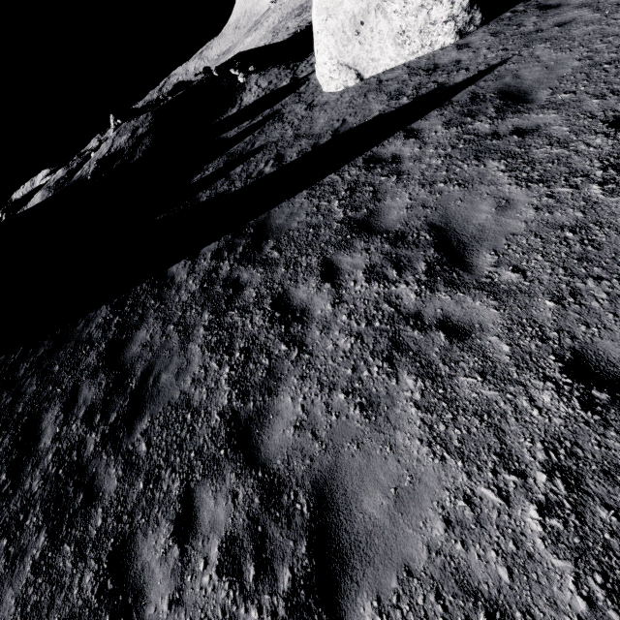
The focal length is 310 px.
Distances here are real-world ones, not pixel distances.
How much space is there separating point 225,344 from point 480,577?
4.42 meters

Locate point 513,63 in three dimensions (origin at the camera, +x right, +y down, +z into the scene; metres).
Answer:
(4.48, -5.41, 6.81)

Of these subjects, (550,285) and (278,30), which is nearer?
(550,285)

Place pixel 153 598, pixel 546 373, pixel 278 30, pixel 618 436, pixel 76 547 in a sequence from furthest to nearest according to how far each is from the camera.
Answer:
pixel 278 30 > pixel 76 547 > pixel 153 598 > pixel 546 373 > pixel 618 436

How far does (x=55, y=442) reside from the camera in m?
5.77

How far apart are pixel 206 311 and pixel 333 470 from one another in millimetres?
4044

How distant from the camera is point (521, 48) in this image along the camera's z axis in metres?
7.04

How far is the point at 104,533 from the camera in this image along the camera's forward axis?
427 centimetres

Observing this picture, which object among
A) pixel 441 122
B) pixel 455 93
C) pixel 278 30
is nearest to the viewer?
pixel 441 122

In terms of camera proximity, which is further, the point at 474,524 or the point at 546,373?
the point at 546,373

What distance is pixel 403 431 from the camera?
3.40 meters

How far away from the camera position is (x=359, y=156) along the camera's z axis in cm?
736

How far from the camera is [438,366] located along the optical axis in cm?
364

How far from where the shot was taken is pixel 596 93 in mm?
5109

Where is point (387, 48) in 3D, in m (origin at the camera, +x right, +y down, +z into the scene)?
(2.41, -8.05, 9.56)

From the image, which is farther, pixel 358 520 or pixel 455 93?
pixel 455 93

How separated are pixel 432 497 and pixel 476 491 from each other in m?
0.39

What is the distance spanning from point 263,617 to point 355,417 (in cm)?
209

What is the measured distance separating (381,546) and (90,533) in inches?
163

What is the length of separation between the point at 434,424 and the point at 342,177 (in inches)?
227

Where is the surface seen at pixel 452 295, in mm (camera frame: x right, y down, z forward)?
(1885, -185, 4090)

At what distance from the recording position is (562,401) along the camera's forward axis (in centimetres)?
293

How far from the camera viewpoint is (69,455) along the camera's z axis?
213 inches
